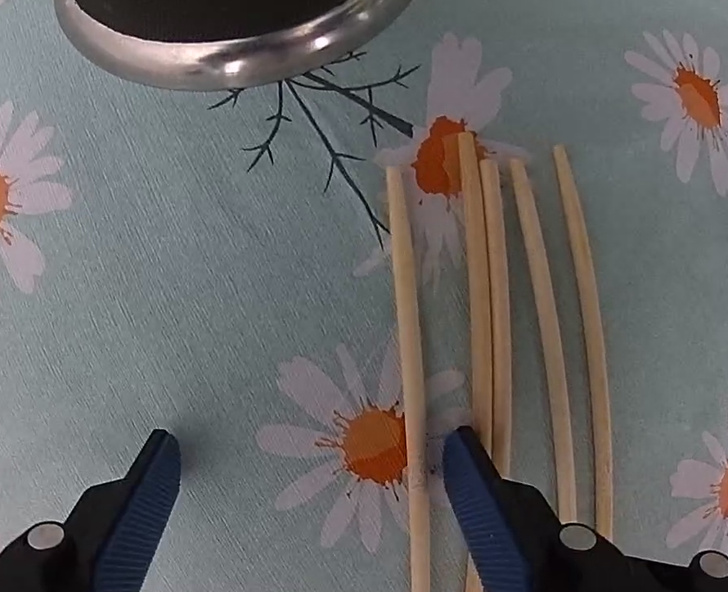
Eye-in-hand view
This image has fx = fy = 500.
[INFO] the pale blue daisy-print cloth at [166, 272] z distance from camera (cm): 11.9
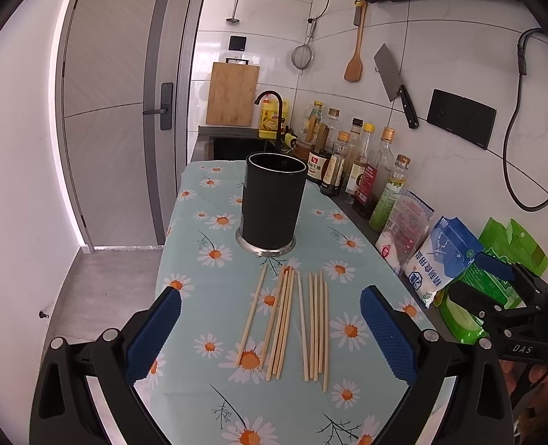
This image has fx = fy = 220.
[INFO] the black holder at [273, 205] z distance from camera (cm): 35.9
